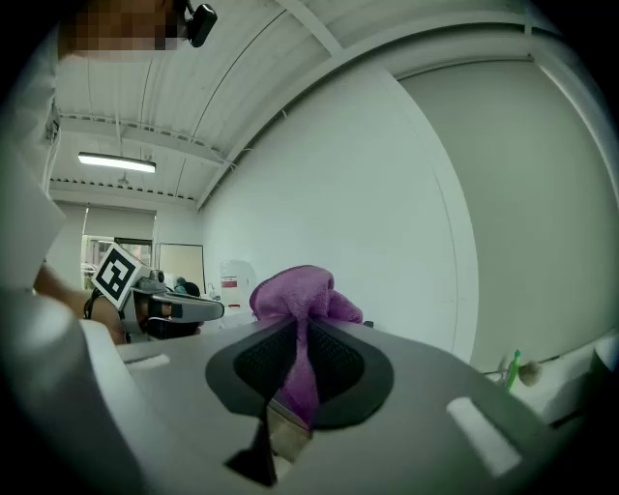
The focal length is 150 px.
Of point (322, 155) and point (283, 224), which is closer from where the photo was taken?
point (322, 155)

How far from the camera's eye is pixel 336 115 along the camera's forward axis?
89.7 cm

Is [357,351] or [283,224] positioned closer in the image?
[357,351]

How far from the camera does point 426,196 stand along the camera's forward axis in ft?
1.83

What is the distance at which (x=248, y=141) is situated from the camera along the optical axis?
1.56 m

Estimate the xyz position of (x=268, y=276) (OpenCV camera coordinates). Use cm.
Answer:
(-36.6, 28.4, 124.8)

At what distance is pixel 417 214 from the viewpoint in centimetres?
58.3

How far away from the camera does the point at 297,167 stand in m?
1.11

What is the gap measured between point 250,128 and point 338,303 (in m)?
2.03

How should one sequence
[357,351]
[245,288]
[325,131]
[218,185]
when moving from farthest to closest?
[218,185]
[245,288]
[325,131]
[357,351]

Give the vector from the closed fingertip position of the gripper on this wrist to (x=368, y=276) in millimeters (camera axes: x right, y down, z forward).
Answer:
(308, 113, 611)

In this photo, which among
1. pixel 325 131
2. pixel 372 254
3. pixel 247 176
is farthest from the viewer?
pixel 247 176

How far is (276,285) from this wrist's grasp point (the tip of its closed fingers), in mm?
32

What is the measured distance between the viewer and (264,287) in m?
0.12

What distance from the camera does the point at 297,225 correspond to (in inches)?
41.88

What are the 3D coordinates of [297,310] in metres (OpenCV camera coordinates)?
(-0.009, 0.050, 0.105)

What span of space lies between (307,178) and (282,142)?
0.64 m

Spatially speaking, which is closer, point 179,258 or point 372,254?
point 372,254

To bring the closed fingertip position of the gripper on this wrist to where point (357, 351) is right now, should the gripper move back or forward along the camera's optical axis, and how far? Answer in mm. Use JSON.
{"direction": "back", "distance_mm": 46}

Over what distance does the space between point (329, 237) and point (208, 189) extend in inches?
112.45

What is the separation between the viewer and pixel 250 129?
138.7cm

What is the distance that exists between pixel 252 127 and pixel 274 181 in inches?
32.85

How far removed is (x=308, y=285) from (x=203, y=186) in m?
3.74

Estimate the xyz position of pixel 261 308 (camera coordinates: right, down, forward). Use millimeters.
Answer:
(-43, 57, 120)

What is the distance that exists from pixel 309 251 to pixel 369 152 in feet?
2.38

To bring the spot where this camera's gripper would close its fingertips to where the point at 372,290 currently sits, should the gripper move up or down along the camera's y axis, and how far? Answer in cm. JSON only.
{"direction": "down", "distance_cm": 18.0}

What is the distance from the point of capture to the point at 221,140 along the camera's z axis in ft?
5.43
